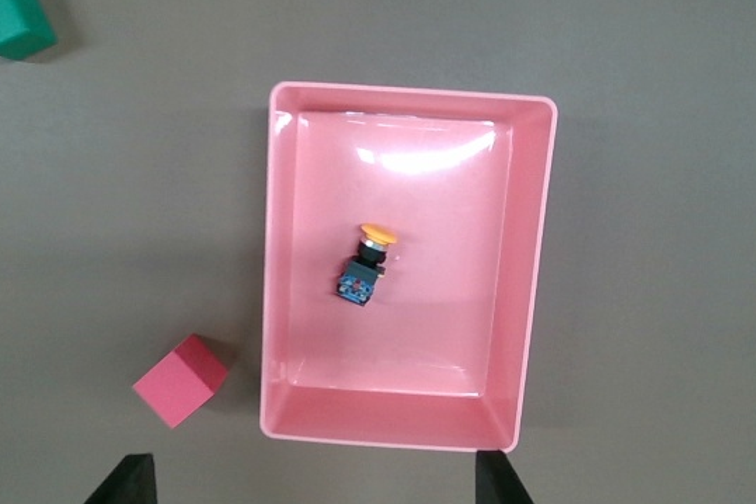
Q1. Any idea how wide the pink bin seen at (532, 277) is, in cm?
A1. 24.2

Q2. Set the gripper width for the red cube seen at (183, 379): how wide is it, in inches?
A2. 3.2

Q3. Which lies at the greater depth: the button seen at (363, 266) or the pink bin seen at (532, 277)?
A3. button

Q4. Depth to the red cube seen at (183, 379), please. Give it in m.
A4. 0.541

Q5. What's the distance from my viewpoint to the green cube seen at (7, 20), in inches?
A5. 19.7

